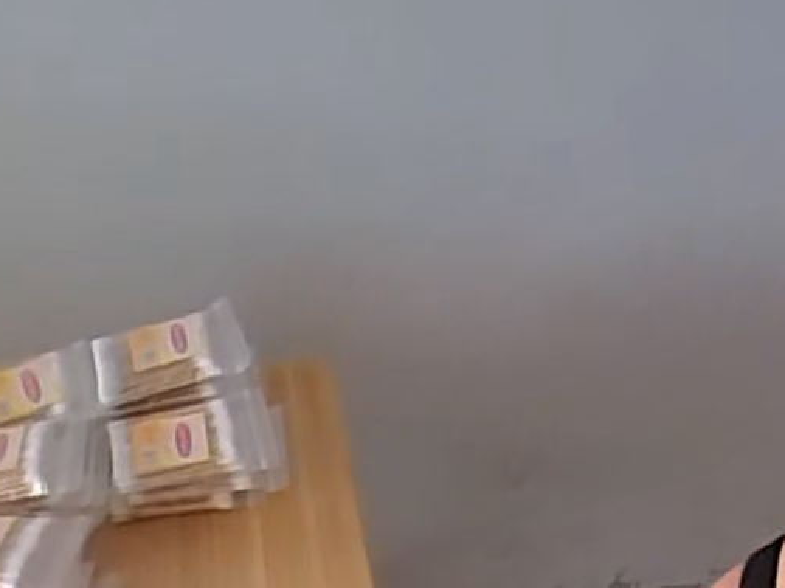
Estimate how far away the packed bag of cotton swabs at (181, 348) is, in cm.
64.0
